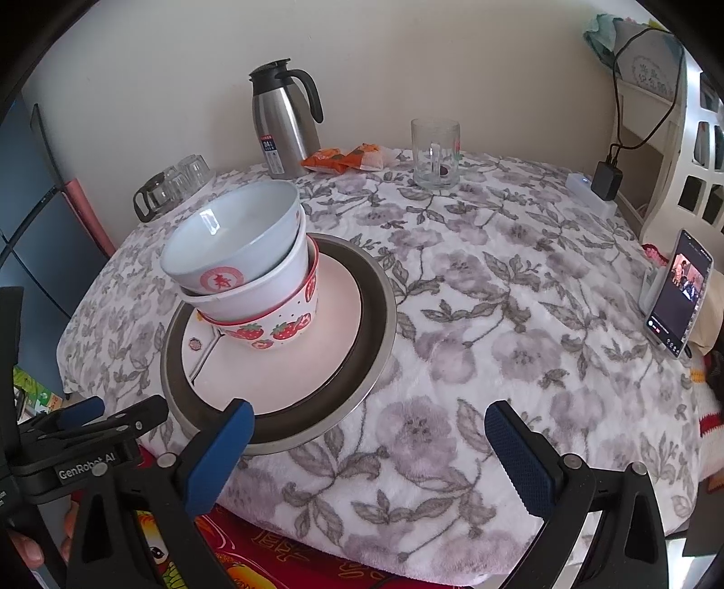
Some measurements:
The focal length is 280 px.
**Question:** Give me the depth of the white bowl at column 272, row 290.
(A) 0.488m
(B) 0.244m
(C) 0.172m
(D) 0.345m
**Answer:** C

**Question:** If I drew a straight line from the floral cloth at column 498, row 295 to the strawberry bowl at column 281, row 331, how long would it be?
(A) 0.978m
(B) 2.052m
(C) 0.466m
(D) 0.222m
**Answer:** D

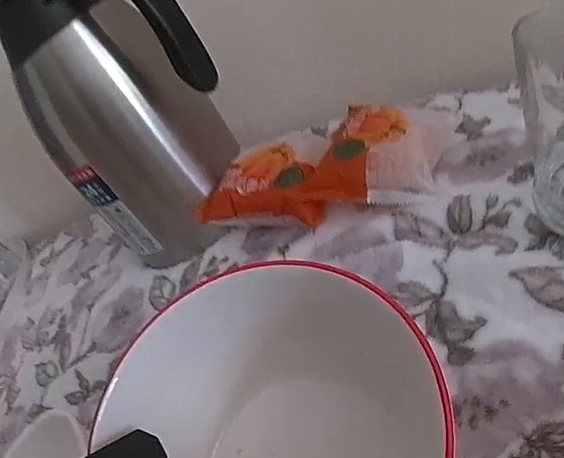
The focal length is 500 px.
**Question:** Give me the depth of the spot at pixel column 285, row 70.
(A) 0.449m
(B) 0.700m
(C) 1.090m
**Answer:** A

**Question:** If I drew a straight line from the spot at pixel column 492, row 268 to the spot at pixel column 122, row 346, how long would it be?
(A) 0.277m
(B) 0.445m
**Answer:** A

